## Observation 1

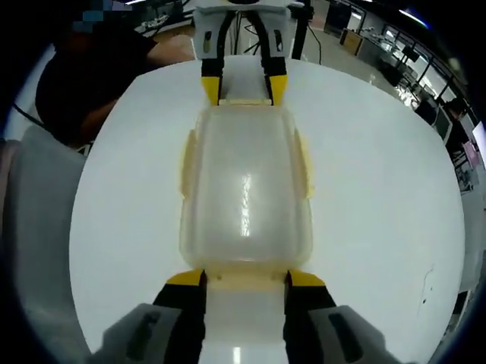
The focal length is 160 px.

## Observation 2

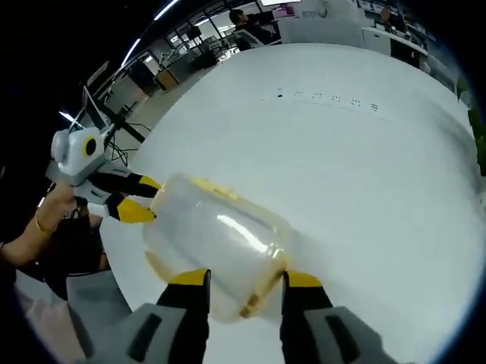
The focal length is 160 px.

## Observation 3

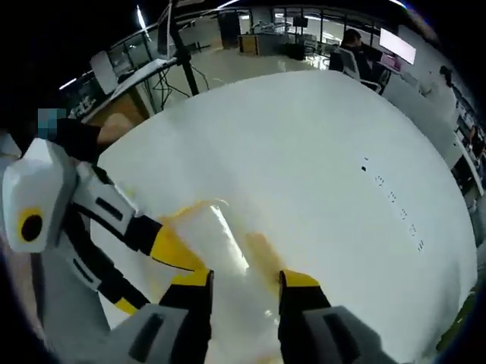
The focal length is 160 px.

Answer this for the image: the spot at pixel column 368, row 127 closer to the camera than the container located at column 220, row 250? No.
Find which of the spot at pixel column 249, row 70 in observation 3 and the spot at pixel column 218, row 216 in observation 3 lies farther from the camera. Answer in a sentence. The spot at pixel column 249, row 70 in observation 3, it's more distant.
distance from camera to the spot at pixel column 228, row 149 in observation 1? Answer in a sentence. It's 14.2 cm away.
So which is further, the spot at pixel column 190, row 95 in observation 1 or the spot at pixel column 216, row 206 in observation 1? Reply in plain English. Looks like the spot at pixel column 190, row 95 in observation 1.
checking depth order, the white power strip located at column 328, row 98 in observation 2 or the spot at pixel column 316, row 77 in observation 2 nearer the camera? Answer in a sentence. The closer one is the white power strip located at column 328, row 98 in observation 2.
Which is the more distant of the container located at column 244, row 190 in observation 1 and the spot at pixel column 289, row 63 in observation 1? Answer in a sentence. The spot at pixel column 289, row 63 in observation 1 is more distant.
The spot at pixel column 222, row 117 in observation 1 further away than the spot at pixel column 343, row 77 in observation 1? No.
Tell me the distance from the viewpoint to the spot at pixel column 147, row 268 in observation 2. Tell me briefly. Depth: 24.9 cm.
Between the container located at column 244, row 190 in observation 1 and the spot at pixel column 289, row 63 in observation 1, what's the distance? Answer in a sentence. They're about 29.4 cm apart.
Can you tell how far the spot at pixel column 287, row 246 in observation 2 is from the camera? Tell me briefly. 17.9 cm from the camera.
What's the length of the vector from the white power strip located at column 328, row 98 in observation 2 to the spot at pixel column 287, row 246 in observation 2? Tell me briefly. Estimated: 29.6 cm.
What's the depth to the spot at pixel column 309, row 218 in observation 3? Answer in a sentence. The depth is 21.3 cm.
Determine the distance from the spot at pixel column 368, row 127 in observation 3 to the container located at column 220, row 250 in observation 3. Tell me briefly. Approximately 46.5 cm.
